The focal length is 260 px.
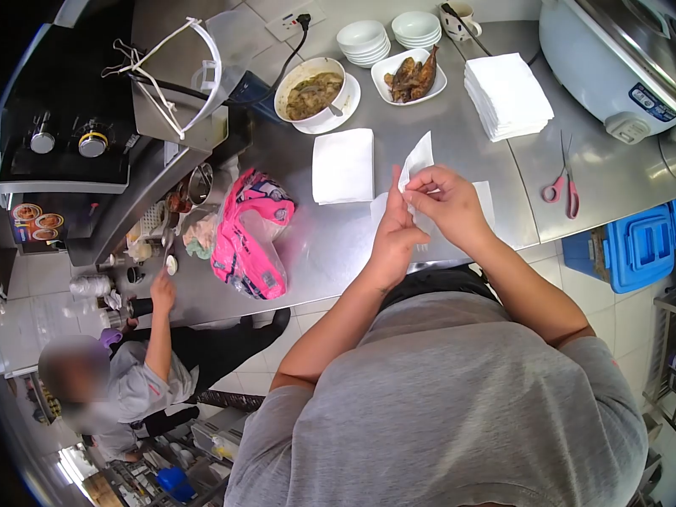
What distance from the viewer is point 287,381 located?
331 millimetres

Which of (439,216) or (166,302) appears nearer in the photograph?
(439,216)

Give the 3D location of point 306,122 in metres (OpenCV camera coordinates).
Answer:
(-0.082, -0.316, 0.570)

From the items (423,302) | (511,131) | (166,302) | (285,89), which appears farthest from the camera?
(166,302)

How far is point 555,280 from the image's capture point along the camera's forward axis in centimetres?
106.0

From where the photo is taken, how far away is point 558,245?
99.9 cm

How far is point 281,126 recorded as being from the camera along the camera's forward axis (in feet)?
2.159

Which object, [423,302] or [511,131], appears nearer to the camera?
[423,302]

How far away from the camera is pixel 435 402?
17.3 centimetres

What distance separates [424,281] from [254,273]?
1.242ft

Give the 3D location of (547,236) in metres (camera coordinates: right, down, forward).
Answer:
(0.417, -0.039, 0.395)

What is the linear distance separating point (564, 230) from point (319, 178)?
529 mm

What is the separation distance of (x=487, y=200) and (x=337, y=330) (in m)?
0.377

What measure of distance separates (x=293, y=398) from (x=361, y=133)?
19.12 inches

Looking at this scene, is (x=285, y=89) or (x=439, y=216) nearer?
(x=439, y=216)

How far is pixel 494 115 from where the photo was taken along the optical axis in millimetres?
358

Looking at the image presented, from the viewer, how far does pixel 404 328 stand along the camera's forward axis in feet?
1.001

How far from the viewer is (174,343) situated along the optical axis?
4.977 ft

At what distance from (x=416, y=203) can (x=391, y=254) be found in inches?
2.82

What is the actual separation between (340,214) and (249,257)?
224 millimetres

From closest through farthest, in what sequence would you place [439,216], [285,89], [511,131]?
[439,216] < [511,131] < [285,89]

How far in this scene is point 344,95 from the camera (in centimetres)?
52.9

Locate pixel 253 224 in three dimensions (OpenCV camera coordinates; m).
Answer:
(-0.187, -0.064, 0.548)
